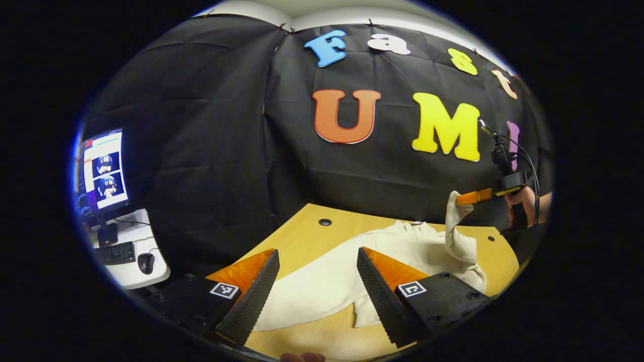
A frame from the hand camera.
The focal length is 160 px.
Of the point at [441, 198] and the point at [291, 189], the lower depth value goes to the point at [441, 198].
The point at [391, 111] has a depth from the camera of 54.2cm.
The point at [222, 105] is at a depth of 54.7cm.
The point at [366, 152] has a depth from the camera of 62.9cm.
The segment joining the point at [291, 189] and the point at [387, 118] has a length of 59.8cm.
